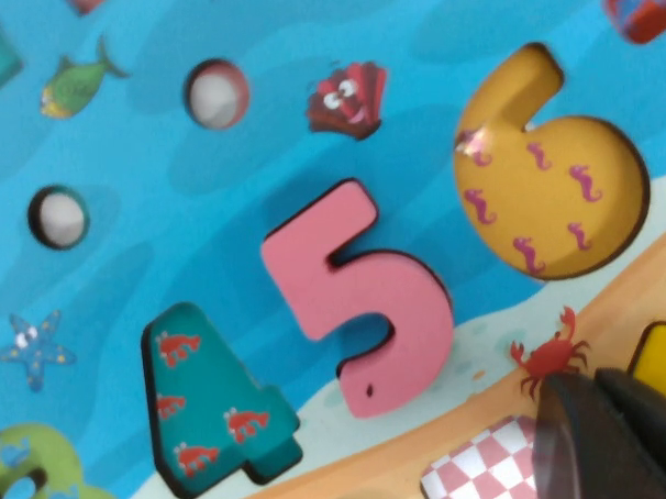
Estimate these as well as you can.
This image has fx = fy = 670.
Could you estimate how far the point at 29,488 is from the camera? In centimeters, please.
It's about 12.8 centimeters away.
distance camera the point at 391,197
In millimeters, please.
Estimated at 110 millimeters.
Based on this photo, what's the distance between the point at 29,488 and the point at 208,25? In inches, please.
Around 3.6 inches, point to point.
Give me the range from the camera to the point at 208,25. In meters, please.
Approximately 0.112 meters.
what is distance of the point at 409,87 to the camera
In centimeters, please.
Its depth is about 10.8 centimeters.
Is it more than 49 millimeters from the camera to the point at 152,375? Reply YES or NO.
YES.
